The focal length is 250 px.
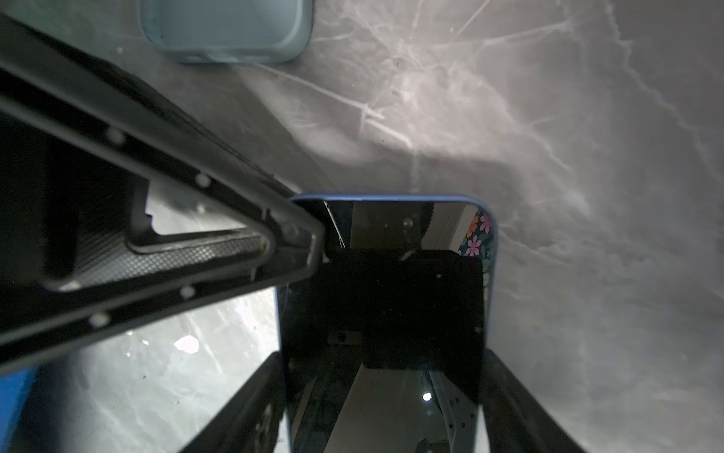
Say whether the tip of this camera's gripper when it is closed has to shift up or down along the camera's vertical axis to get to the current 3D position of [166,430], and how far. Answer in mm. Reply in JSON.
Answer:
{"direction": "down", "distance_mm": 57}

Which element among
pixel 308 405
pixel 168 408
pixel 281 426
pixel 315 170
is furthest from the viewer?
pixel 168 408

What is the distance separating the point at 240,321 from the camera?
125 millimetres

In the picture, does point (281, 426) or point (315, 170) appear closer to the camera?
point (281, 426)

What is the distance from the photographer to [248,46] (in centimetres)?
10.8

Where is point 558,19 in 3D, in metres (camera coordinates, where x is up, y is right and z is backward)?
(0.069, 0.066, -0.093)

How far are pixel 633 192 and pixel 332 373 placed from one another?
0.125 metres

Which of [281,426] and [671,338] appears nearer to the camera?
[281,426]

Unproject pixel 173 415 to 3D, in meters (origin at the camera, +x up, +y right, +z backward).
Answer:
(-0.099, -0.111, -0.136)

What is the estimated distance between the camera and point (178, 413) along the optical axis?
0.136m

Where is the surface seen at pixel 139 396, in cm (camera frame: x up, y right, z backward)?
(-9.1, -13.2, -13.9)

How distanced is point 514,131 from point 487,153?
1.2 cm

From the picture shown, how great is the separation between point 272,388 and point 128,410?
131 millimetres

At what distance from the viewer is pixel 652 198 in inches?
3.65

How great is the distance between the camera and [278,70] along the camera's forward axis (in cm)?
11.1

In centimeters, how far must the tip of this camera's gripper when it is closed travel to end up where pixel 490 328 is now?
5.0

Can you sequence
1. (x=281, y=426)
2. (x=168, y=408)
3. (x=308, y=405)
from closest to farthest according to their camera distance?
(x=281, y=426)
(x=308, y=405)
(x=168, y=408)

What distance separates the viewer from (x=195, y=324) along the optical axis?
12.9 centimetres

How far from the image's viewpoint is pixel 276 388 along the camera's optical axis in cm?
8.3

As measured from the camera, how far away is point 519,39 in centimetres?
9.6

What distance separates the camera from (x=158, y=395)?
0.449 ft

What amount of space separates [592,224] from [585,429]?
0.079m

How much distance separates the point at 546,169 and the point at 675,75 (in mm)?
50

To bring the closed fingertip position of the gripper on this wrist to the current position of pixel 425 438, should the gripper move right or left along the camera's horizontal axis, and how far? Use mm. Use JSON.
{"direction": "right", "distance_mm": 17}

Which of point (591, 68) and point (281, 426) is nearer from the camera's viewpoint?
point (281, 426)

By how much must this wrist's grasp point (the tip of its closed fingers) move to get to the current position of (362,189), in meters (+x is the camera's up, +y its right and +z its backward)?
(0.063, -0.006, -0.016)

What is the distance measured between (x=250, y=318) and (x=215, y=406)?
51 millimetres
